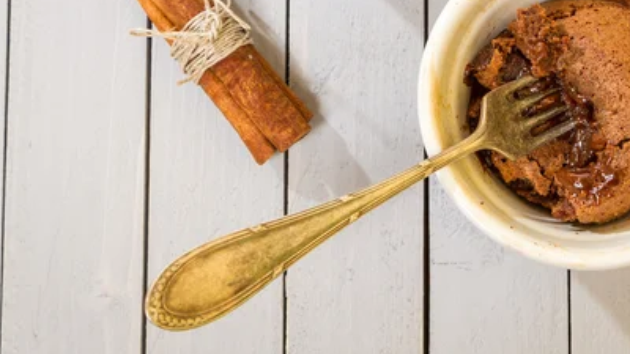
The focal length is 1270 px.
The distance from the camera to the cinnamon stick near (x=230, y=74) is 15.7 inches.
Given point (x=200, y=101) and the gold fork near (x=309, y=228), the farther one from the lens is point (x=200, y=101).
The nearer to the camera, of point (x=63, y=134) and the chocolate muffin near (x=605, y=103), is the chocolate muffin near (x=605, y=103).
The white twine near (x=205, y=33) has a depth from the camera of 15.6 inches.
